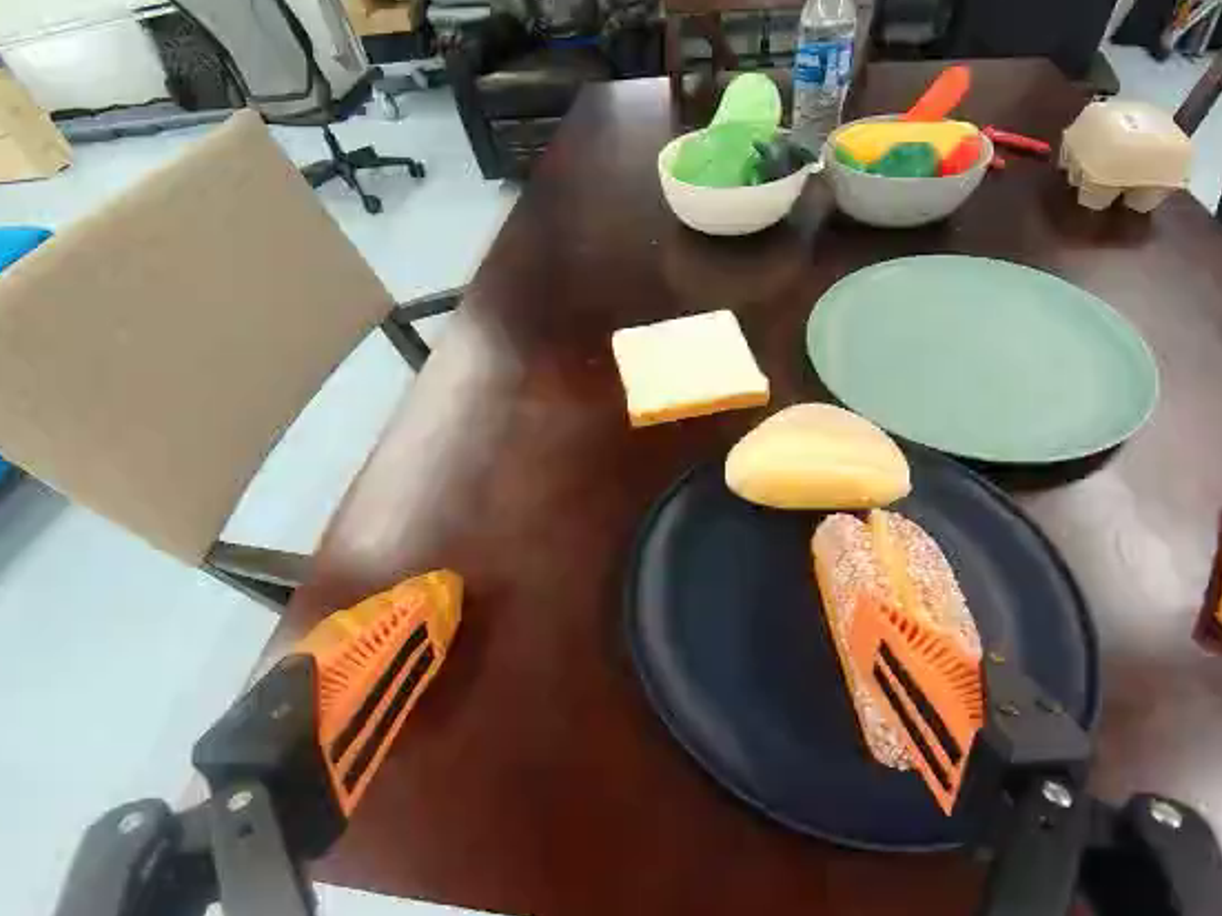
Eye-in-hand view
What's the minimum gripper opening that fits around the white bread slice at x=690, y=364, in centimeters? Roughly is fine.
Approx. 11 cm.
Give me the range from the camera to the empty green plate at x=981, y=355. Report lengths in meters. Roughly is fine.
Approx. 0.42 m.
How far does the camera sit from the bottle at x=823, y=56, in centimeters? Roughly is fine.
Approx. 56 cm.
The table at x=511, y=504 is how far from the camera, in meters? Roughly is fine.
Approx. 0.39 m.
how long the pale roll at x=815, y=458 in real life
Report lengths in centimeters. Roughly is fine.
Approx. 11 cm.
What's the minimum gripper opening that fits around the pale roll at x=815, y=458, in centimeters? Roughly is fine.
Approx. 7 cm.
